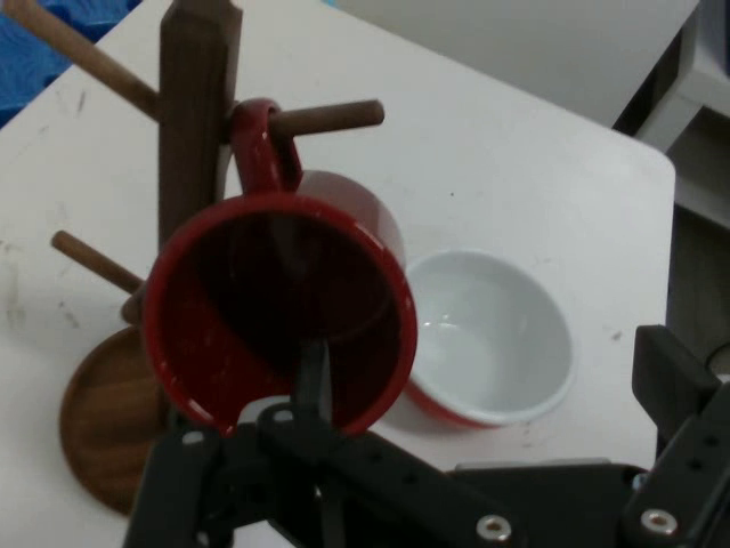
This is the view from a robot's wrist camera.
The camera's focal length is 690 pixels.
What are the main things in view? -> A red mug, a wooden stand, a bowl, a white table and a black gripper.
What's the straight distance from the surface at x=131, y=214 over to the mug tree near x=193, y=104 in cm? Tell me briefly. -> About 33.3 cm, straight-line.
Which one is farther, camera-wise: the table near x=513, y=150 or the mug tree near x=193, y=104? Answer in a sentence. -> The table is further.
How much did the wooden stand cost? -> The photo can't tell me what the stand cost.
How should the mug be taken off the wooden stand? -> Slide its handle gently off the peg.
